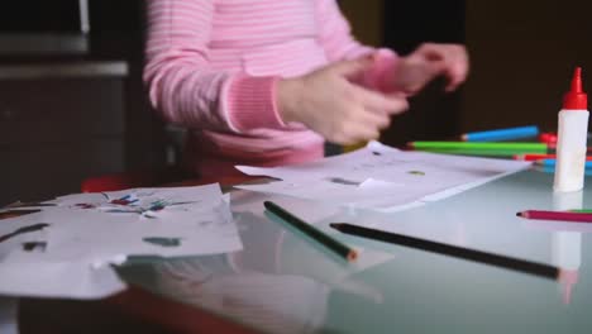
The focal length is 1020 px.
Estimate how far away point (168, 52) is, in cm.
100.3
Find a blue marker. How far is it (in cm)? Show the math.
Position in the image: (501, 134)
Edge pixels: (462, 138), (538, 130)
Apparent span = √((538 - 462)² + (138 - 130)²) = 76 px
Physical span ≈ 8.8 cm
Depth = focal length · physical span / apparent span = 1020 · 8.8 / 76 = 118.1 cm
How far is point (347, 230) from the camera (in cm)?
69.5
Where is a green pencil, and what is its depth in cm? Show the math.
Position in the image: (480, 146)
Edge pixels: (407, 144), (548, 147)
Apparent span = √((548 - 407)² + (147 - 144)²) = 141 px
Physical span ≈ 14.2 cm
Depth = focal length · physical span / apparent span = 1020 · 14.2 / 141 = 102.7 cm
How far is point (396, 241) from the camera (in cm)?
67.3
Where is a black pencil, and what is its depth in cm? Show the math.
Position in the image: (452, 251)
Edge pixels: (330, 225), (558, 273)
Apparent span = √((558 - 330)² + (273 - 225)²) = 233 px
Physical span ≈ 14.4 cm
Depth = focal length · physical span / apparent span = 1020 · 14.4 / 233 = 63.0 cm
